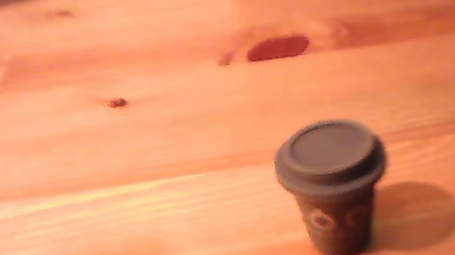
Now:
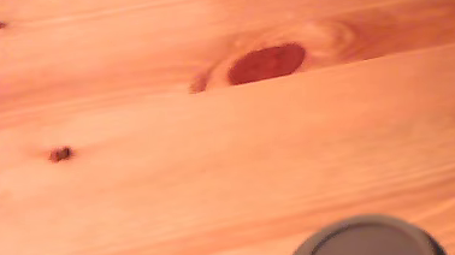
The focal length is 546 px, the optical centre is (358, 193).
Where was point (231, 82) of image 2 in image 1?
[249, 60]
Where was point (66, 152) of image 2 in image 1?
[122, 101]
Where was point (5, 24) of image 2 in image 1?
[70, 12]
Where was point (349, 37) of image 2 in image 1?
[344, 32]
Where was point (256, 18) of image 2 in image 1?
[273, 16]
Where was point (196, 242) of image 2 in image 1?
[218, 161]
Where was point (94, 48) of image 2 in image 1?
[143, 32]
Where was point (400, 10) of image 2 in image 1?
[387, 14]
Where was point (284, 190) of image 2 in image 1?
[285, 132]
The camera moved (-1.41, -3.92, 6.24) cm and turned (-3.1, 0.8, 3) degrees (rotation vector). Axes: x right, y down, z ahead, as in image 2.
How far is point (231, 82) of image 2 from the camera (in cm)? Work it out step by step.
Match in image 1: (249, 60)
Lens distortion: small
Corrected for the turn = (249, 60) rotated by (3.1, -0.8, -3) degrees = (232, 34)
Disparity in y = 34 - 82 = -48 px
Pixels from centre = 34 - 193 = -159 px
Depth = (focal length * move down - pixels from centre * move ahead) / disparity = (546 * (-3.92) - (-159) * 6.24) / (-48) = (-2140.32 - (-992.16)) / (-48) = -1148.16 / (-48) = 23.9 cm
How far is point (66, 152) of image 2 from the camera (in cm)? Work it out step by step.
Match in image 1: (122, 101)
Lens distortion: small
Corrected for the turn = (122, 101) rotated by (3.1, -0.8, -3) degrees = (105, 83)
Disparity in y = 83 - 152 = -69 px
Pixels from centre = 83 - 193 = -110 px
Depth = (focal length * move down - pixels from centre * move ahead) / disparity = (546 * (-3.92) - (-110) * 6.24) / (-69) = (-2140.32 - (-686.4)) / (-69) = -1453.92 / (-69) = 21.1 cm
